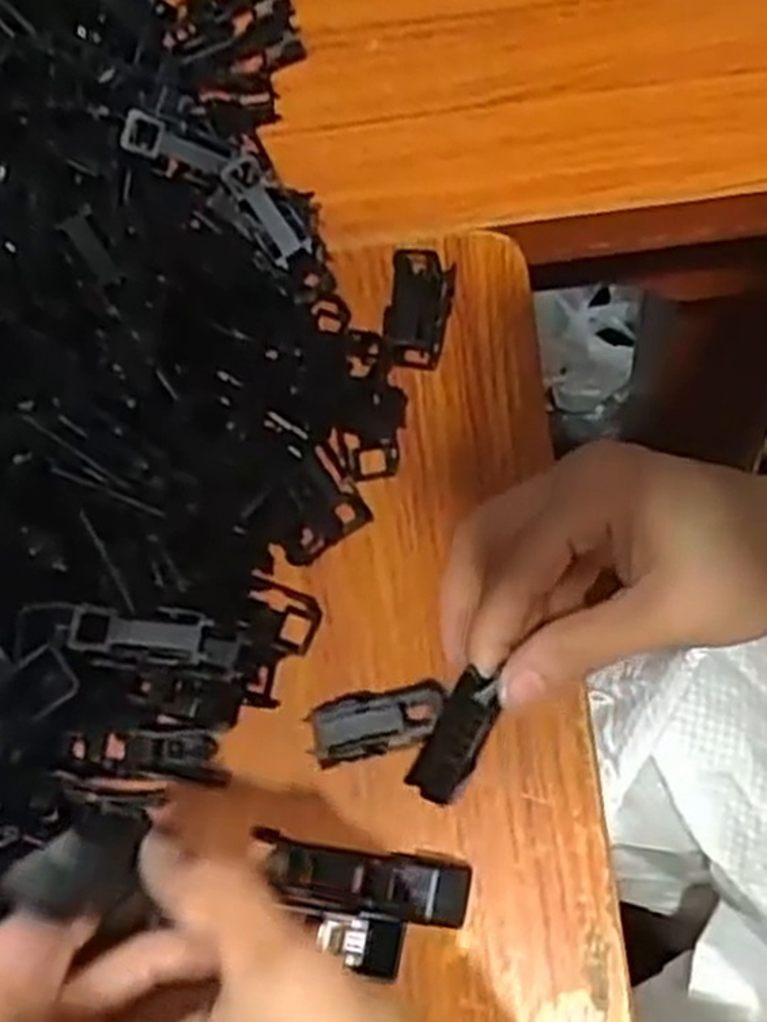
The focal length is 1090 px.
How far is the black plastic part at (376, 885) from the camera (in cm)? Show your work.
Edge pixels: (263, 864), (469, 897)
Actual size: about 6.4 cm
Size in the image = sqrt((469 - 263)^2 + (897 - 864)^2) = 209 px
Distance from the camera = focal length * actual size / size in the image = 1090 * 6.4 / 209 = 33.4 cm
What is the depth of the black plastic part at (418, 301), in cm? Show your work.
Edge pixels: (427, 248), (408, 367)
Actual size: about 4.4 cm
Size in the image = sqrt((427 - 408)^2 + (367 - 248)^2) = 121 px
Distance from the camera = focal length * actual size / size in the image = 1090 * 4.4 / 121 = 39.6 cm
